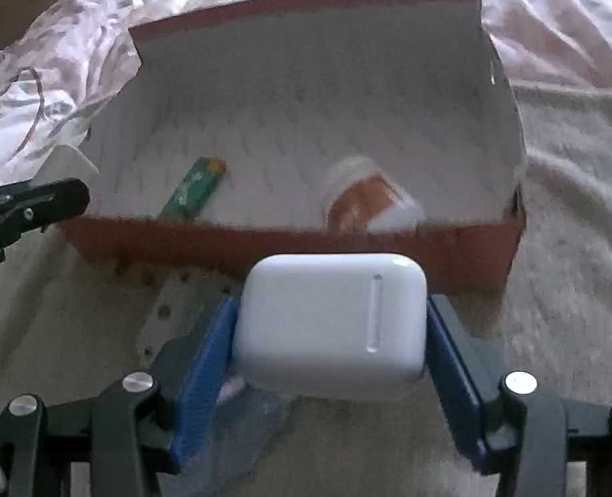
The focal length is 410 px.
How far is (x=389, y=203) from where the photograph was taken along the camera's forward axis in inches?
6.88

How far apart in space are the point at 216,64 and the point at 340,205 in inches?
7.38

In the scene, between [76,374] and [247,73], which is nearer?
[76,374]

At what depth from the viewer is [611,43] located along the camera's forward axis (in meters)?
0.260

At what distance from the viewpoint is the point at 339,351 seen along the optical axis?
0.099 meters

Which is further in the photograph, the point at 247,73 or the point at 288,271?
the point at 247,73

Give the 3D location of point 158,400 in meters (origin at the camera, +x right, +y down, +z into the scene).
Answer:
(-0.030, 0.032, 0.077)

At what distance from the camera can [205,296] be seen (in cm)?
20.1

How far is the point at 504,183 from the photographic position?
0.673 feet

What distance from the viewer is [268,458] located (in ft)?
0.531

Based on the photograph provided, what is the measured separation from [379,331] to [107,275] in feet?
0.674

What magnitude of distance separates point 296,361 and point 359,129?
204mm

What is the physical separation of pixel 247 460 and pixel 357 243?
0.106 m

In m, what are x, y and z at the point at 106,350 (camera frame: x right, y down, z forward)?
(-0.114, 0.061, 0.211)

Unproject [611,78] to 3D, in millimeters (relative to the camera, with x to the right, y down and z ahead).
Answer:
(254, -133, 246)

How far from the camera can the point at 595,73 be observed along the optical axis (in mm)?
258

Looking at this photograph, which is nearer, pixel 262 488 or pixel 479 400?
pixel 479 400

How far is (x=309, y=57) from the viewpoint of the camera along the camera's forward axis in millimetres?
274

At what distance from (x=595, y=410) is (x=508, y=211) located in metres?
0.097

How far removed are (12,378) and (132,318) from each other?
10.7 cm

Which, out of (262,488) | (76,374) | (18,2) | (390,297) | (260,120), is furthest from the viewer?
(18,2)

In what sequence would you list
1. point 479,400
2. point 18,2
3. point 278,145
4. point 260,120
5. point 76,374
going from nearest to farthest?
point 479,400 → point 76,374 → point 278,145 → point 260,120 → point 18,2

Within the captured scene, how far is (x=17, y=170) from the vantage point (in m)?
0.346
